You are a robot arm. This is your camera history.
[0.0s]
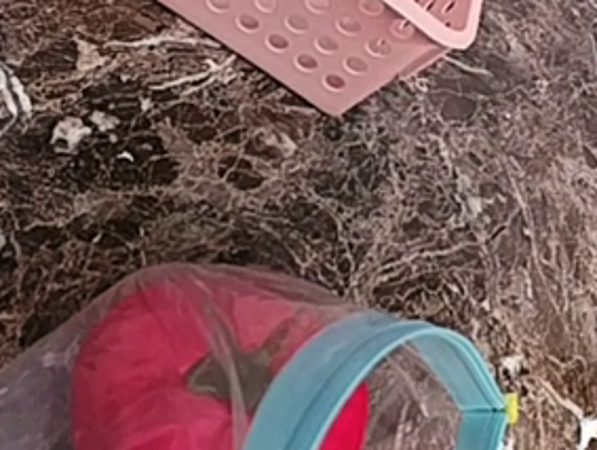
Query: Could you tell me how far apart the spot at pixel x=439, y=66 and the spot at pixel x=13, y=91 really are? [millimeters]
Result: around 230 mm
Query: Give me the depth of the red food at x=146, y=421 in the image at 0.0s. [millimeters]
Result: around 164 mm
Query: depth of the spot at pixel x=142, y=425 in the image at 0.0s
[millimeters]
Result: around 163 mm
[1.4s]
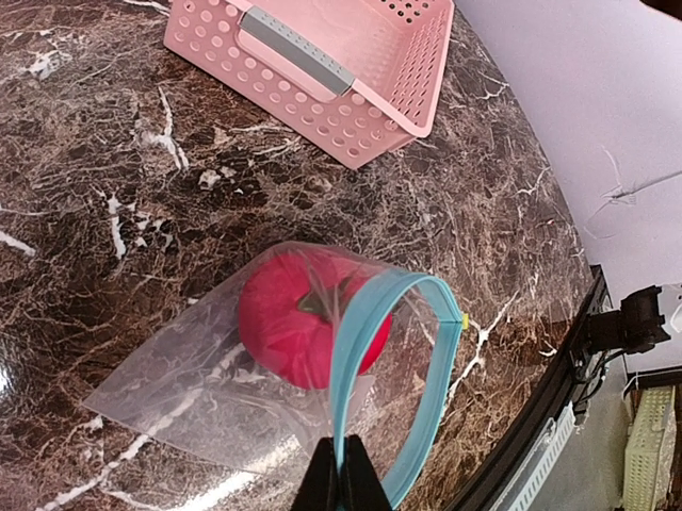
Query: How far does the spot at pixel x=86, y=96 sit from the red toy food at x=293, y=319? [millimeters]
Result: around 205 mm
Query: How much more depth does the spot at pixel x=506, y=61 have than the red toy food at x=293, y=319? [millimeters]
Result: around 423 mm
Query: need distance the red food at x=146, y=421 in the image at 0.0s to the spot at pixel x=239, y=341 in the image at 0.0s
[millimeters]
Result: around 30 mm
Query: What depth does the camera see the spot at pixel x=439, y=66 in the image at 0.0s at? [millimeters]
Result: around 385 mm
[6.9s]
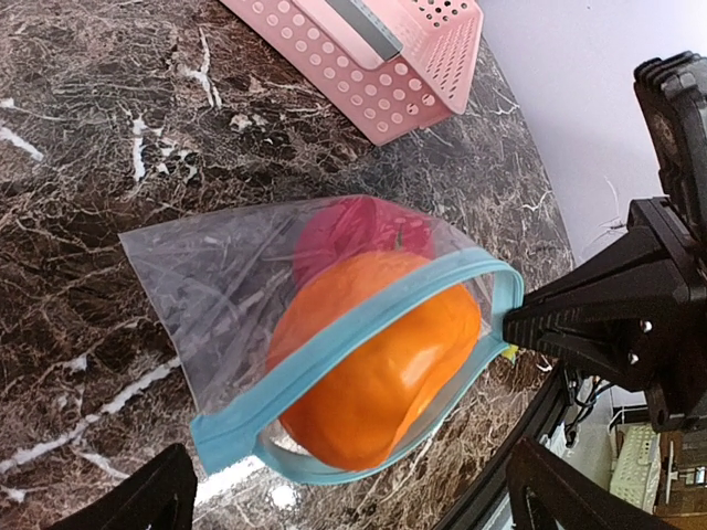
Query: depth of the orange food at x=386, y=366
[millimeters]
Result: around 112 mm
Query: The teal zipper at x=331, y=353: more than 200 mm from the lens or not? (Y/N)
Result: N
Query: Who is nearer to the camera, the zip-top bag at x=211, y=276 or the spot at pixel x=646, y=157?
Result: the zip-top bag at x=211, y=276
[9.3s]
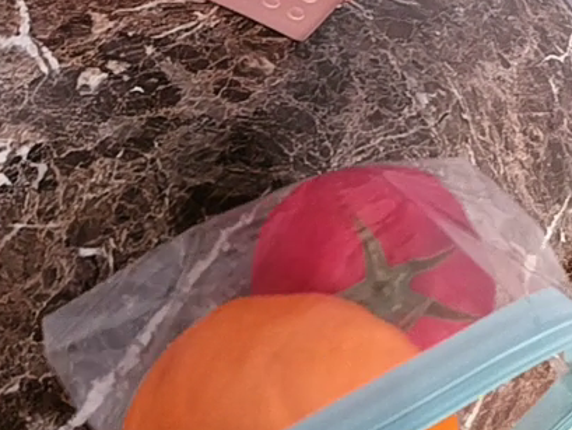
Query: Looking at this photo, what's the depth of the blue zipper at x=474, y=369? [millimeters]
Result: around 69 mm
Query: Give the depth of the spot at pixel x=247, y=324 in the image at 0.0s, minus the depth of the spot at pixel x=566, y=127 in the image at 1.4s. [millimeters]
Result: -400 mm
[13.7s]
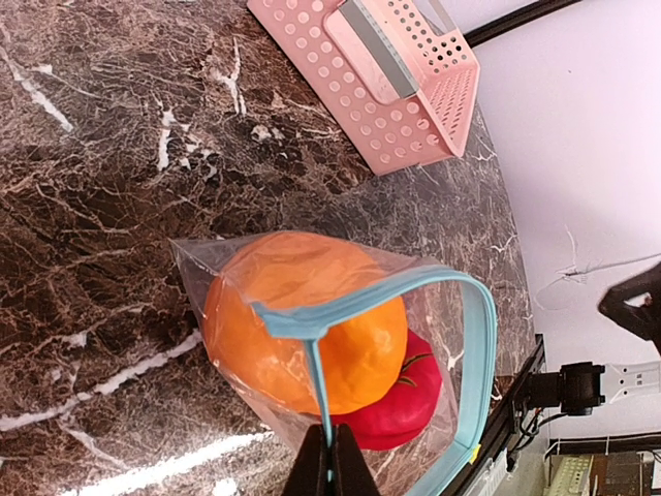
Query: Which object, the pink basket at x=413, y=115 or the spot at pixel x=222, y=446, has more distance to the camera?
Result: the pink basket at x=413, y=115
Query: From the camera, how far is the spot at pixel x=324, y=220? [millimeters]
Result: around 253 mm
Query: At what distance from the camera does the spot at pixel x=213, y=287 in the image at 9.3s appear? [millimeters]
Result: around 198 mm
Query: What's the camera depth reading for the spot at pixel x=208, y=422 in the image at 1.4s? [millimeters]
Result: around 191 mm
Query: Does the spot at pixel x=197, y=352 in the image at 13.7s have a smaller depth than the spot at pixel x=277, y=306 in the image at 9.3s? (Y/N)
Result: N
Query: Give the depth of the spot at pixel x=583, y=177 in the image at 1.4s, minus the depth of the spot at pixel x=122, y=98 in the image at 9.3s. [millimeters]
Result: 384 mm
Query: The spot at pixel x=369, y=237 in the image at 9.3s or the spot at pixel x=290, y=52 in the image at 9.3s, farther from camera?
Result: the spot at pixel x=290, y=52 in the image at 9.3s
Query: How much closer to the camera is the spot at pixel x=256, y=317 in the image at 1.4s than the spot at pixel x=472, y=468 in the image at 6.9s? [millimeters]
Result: 114 mm
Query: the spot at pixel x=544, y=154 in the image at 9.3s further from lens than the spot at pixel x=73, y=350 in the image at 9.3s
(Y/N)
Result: Y
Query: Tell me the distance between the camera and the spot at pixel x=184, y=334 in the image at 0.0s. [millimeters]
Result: around 176 mm
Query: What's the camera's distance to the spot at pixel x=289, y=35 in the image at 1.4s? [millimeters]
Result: around 187 mm
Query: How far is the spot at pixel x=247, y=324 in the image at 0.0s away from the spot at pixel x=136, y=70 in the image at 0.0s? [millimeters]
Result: around 142 mm
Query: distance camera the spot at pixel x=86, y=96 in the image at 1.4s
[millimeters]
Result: around 194 mm
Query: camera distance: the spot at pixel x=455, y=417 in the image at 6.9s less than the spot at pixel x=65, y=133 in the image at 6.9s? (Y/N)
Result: N
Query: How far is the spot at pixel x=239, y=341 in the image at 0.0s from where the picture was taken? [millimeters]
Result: around 173 mm
